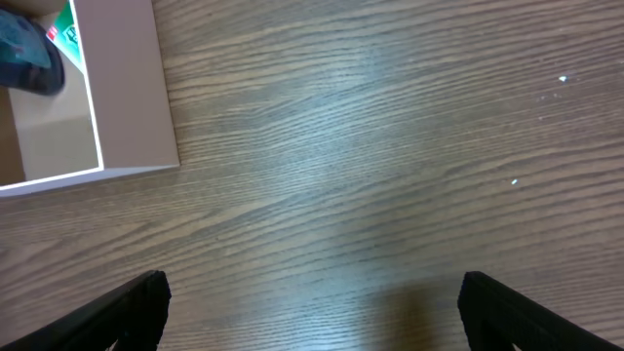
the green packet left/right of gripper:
left
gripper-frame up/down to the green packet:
up 6.9 cm
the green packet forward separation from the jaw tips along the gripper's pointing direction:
25.2 cm
